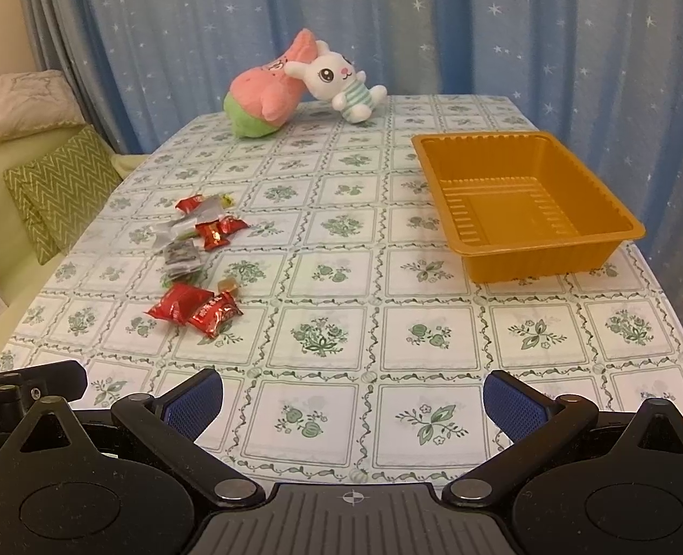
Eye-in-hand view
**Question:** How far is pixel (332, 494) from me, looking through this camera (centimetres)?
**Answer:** 5.7 cm

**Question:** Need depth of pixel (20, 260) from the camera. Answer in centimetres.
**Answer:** 109.4 cm

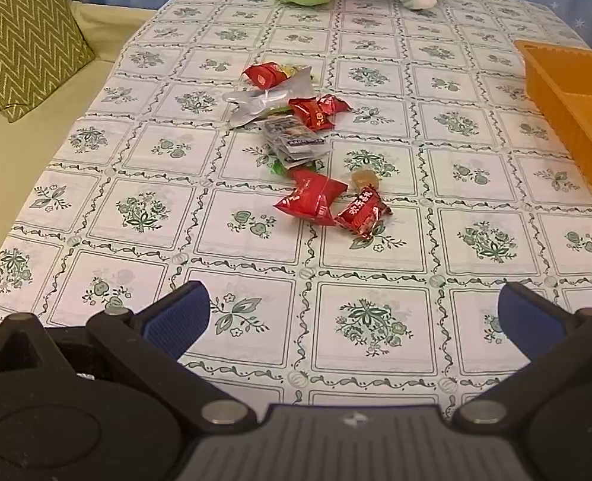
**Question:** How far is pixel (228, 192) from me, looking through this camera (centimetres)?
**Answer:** 38.7 cm

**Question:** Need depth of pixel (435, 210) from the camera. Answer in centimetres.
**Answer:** 37.4 cm

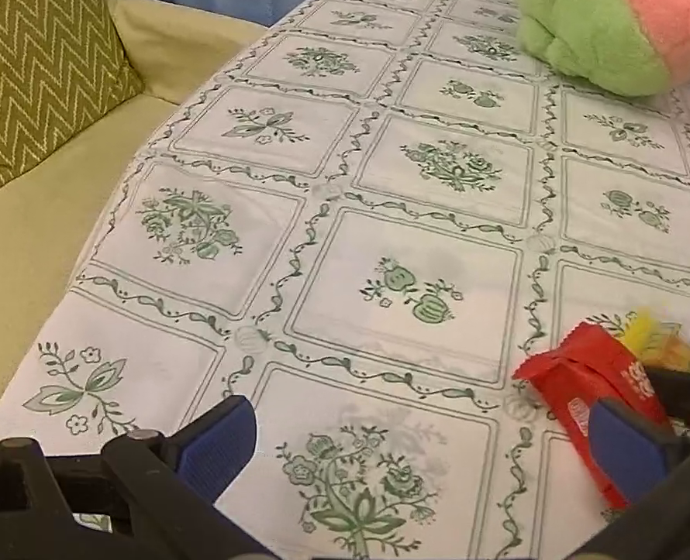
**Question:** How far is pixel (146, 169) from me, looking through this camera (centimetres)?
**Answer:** 27.2 cm

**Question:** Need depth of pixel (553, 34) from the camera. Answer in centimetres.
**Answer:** 34.8 cm

